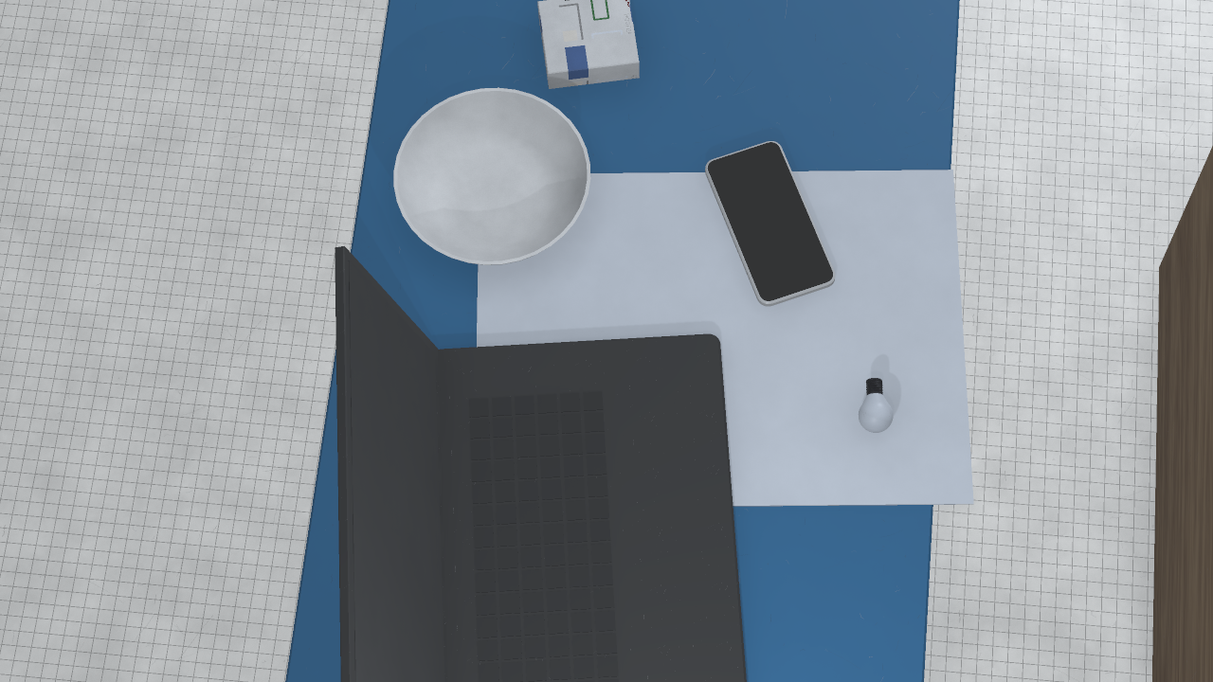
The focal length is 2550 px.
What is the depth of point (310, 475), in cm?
295.8
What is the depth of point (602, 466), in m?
2.097
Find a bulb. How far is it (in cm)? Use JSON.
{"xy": [875, 408], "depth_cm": 209.6}
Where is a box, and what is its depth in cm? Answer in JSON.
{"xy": [588, 42], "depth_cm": 223.5}
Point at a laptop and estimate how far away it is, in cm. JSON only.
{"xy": [531, 505], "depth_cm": 208.5}
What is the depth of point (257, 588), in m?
2.906
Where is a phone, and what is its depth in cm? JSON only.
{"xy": [769, 224], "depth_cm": 218.5}
